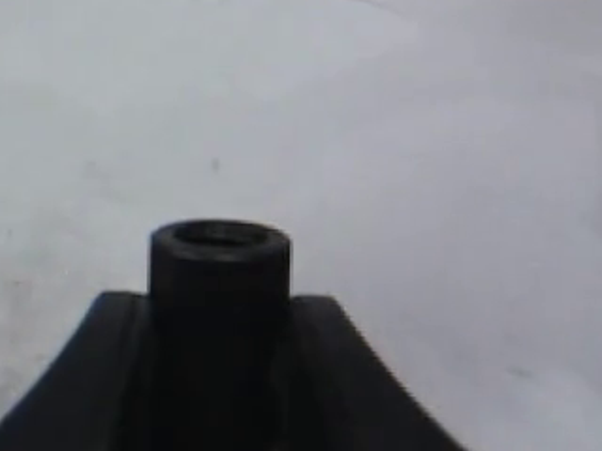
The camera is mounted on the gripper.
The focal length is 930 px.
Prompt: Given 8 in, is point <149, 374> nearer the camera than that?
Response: yes

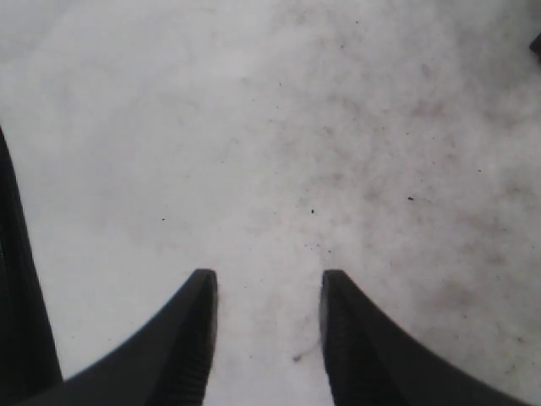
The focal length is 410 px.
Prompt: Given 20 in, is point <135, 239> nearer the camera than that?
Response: yes

